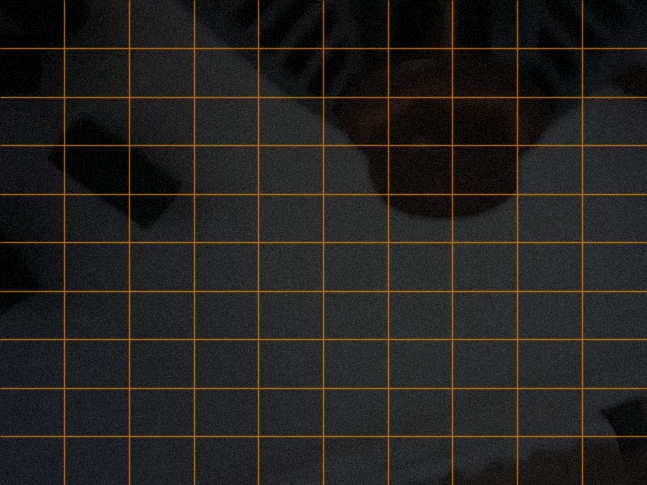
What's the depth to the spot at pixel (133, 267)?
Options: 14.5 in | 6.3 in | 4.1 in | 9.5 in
9.5 in
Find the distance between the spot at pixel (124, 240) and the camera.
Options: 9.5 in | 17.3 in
9.5 in
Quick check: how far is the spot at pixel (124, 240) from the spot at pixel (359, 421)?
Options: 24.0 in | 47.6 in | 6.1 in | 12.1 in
6.1 in
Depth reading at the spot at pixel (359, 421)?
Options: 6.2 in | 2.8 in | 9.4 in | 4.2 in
9.4 in
